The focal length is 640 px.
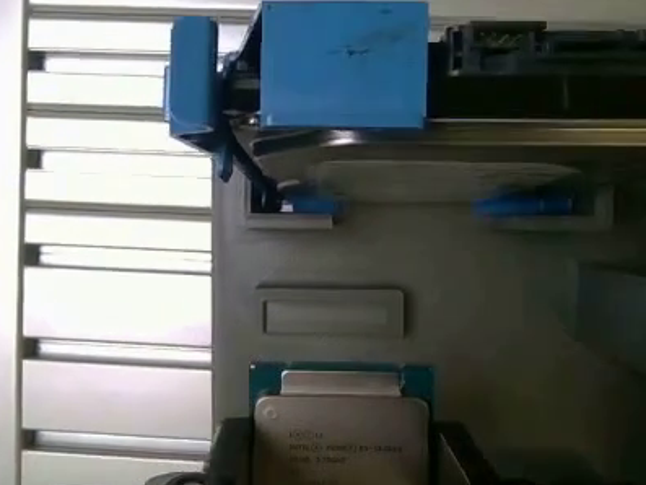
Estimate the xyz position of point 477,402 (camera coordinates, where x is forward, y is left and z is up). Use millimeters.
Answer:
(255, -61, -63)

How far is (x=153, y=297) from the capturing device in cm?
26.0

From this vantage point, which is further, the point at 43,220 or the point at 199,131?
the point at 43,220

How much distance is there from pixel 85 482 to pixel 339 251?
0.146 meters

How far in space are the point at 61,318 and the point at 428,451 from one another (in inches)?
7.06

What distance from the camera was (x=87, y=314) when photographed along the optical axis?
26.1cm

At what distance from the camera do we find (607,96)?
0.105 m

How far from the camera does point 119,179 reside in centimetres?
25.9

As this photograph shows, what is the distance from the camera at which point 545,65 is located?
0.105 meters

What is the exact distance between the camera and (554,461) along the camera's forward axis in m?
0.255

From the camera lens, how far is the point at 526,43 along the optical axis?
105 millimetres

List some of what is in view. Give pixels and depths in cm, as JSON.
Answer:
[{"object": "cpu", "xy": [340, 463], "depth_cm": 13.9}]

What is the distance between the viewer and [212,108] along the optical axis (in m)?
0.097

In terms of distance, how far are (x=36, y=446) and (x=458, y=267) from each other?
193 millimetres

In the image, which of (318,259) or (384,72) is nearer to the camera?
(384,72)

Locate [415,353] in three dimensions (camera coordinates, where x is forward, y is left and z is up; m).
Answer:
(0.254, -0.036, -0.044)

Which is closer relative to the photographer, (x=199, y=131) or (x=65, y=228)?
(x=199, y=131)

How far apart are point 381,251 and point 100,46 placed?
14.1 cm
